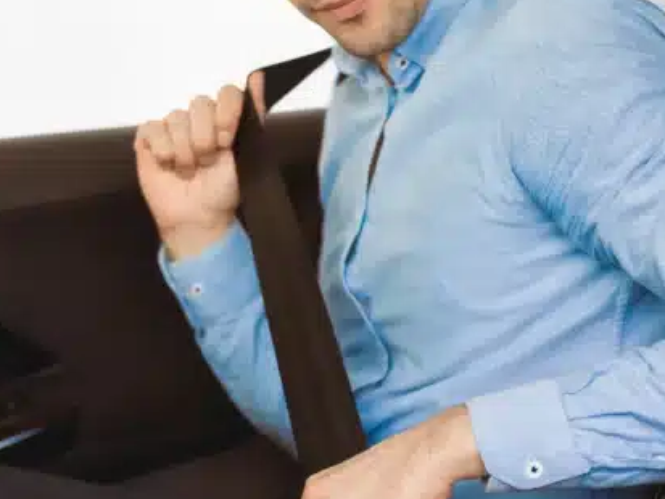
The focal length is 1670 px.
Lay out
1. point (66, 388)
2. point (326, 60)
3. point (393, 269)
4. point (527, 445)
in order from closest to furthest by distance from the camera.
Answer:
1. point (527, 445)
2. point (393, 269)
3. point (326, 60)
4. point (66, 388)

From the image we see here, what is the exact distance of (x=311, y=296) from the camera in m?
1.21

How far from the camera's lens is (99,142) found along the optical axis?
1856 millimetres

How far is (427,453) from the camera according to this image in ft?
3.24

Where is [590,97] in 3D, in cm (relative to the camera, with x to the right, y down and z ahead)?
(16, -10, 105)

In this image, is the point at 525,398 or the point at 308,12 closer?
the point at 525,398

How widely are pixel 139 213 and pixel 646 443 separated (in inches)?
36.6

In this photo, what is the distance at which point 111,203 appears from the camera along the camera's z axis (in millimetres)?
1801

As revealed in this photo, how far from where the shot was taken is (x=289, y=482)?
1519mm

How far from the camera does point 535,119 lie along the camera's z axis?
1.08 meters

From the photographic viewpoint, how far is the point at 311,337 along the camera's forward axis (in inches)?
46.9

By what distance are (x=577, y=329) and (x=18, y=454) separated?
706mm

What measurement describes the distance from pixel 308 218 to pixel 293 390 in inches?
18.4

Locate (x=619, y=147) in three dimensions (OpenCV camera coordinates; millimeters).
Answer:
(174, -62, 1022)

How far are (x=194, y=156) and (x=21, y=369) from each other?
53 cm

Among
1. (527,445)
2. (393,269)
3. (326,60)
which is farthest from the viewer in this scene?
(326,60)

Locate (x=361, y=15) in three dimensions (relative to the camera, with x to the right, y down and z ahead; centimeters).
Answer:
(2, -17, 120)

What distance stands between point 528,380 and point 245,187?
270mm

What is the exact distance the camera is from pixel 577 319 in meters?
1.12

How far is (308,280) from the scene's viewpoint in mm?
1221

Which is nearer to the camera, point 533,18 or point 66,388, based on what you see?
point 533,18

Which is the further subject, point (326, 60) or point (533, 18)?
point (326, 60)

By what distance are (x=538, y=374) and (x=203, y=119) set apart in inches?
12.8
